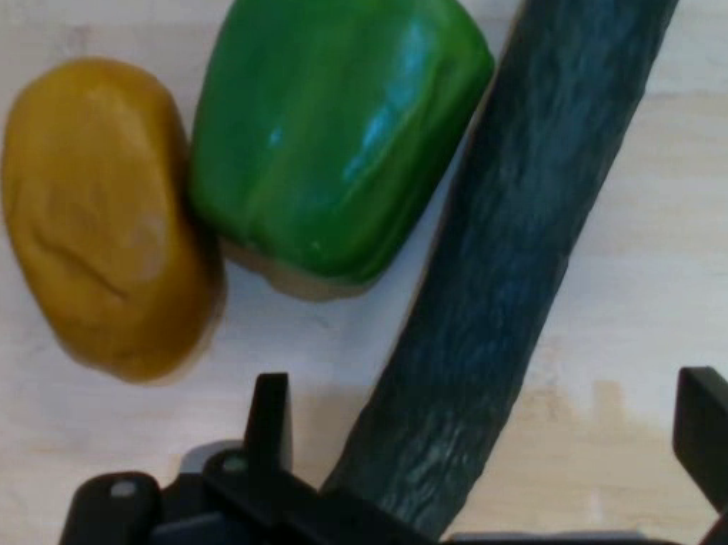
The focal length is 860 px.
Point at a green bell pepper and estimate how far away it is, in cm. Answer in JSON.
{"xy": [339, 104], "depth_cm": 20.1}
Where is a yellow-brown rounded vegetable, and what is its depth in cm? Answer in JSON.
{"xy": [110, 220], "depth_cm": 20.9}
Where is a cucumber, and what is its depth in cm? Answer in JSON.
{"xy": [547, 193], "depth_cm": 22.1}
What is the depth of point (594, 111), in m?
0.221
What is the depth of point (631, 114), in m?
0.229
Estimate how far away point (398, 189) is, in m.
0.209
